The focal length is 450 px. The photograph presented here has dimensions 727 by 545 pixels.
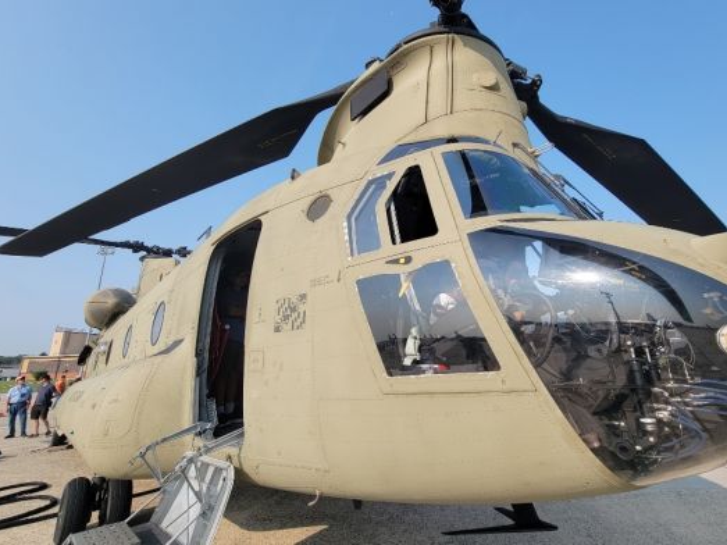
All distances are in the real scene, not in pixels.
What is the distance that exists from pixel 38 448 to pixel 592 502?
12862 millimetres

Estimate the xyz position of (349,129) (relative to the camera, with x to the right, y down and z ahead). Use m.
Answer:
(-0.15, -1.61, 5.12)

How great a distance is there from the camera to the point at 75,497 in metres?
4.77

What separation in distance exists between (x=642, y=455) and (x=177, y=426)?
3554 mm

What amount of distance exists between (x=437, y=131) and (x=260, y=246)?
193 centimetres

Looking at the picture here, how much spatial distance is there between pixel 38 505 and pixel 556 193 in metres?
7.85

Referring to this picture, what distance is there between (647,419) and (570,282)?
2.29ft

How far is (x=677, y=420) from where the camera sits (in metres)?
1.93

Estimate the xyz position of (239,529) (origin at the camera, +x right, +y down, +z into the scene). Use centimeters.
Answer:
(-139, 290, 522)

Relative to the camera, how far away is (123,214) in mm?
5935

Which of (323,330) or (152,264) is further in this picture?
(152,264)

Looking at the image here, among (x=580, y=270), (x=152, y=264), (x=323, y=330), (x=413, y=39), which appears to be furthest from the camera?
(x=152, y=264)

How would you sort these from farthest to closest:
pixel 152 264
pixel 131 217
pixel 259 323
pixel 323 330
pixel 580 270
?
pixel 152 264 → pixel 131 217 → pixel 259 323 → pixel 323 330 → pixel 580 270

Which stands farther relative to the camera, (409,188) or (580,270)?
(409,188)

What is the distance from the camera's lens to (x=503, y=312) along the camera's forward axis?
2304 millimetres

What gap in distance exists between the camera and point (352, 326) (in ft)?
9.28

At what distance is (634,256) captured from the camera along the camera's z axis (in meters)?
2.15

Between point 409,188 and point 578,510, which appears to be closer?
point 409,188

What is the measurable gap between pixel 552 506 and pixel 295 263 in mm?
4532

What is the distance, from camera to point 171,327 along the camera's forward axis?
484cm

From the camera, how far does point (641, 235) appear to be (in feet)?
7.49

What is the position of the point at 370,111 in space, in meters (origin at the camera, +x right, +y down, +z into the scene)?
(0.08, -1.73, 4.88)

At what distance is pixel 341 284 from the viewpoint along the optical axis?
3.00 metres
